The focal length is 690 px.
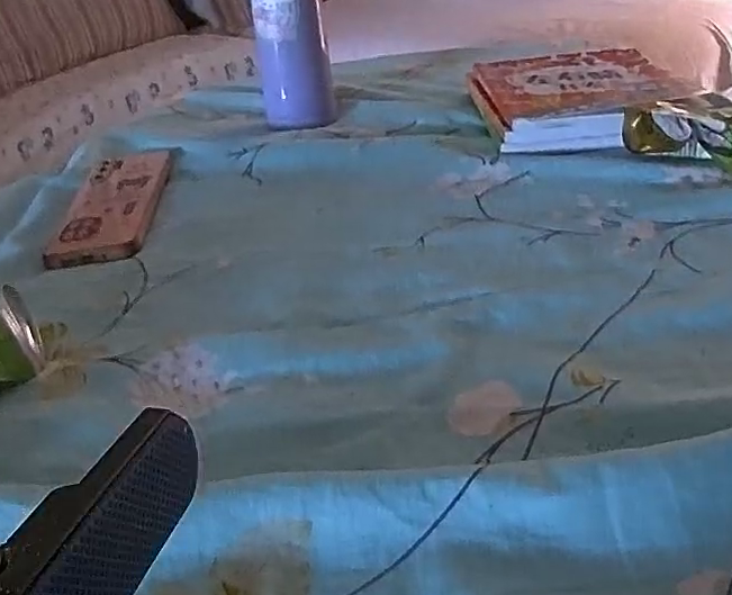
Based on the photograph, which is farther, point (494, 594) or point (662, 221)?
point (662, 221)

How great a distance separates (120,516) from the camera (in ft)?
0.289

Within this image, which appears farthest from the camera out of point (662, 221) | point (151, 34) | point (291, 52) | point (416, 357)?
point (151, 34)

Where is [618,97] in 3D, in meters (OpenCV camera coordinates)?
(0.187, -0.149, 0.479)

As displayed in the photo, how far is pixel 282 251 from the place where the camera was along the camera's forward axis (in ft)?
1.183

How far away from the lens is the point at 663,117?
40.5 cm

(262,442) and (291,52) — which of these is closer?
(262,442)

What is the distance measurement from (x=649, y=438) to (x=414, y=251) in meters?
0.163

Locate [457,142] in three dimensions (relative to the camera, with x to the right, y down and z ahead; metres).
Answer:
(0.063, -0.108, 0.473)

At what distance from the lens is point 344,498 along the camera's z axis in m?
0.222

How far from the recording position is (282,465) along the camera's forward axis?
238 mm

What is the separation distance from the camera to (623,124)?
41.3cm

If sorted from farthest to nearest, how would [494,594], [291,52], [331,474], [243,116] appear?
[243,116], [291,52], [331,474], [494,594]

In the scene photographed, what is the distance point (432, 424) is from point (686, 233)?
0.179 m

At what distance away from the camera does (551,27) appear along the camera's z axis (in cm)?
128.7

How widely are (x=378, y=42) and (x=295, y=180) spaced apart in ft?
3.951

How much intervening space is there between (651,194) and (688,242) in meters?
0.058

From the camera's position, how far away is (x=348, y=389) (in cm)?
26.3

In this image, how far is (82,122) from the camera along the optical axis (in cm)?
133.9

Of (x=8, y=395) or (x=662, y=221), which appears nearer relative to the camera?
(x=8, y=395)

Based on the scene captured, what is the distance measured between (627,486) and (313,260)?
0.197 m

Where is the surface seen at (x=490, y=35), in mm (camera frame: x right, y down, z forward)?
(249, -539, 1343)

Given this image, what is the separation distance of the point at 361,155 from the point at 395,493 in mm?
297
